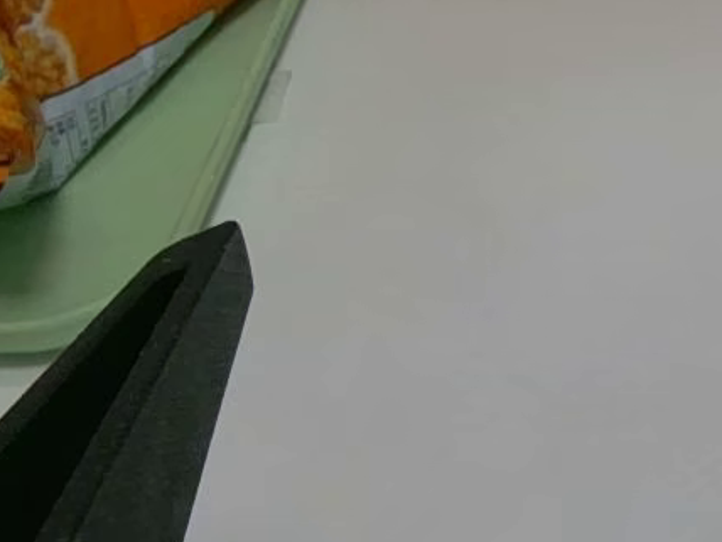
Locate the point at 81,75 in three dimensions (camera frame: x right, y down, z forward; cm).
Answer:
(-7.4, -5.3, 32.1)

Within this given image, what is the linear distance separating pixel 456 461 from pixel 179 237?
10.8 centimetres

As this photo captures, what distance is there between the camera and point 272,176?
0.327 m

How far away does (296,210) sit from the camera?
0.312m

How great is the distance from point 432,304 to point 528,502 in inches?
2.61

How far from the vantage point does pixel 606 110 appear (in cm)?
33.0

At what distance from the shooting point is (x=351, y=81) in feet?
1.187

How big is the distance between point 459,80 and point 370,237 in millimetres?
82

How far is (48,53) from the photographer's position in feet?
1.013

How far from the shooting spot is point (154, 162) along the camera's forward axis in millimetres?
335

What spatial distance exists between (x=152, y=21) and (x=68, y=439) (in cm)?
27.3

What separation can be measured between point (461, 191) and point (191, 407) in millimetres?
210

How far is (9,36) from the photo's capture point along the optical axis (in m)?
0.295

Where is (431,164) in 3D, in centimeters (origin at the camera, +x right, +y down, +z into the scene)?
(2.1, -3.1, 32.0)

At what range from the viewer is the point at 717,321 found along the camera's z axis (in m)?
0.253

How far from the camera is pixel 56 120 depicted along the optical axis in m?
0.312

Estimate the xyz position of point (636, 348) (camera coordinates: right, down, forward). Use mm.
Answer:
(65, 18, 251)
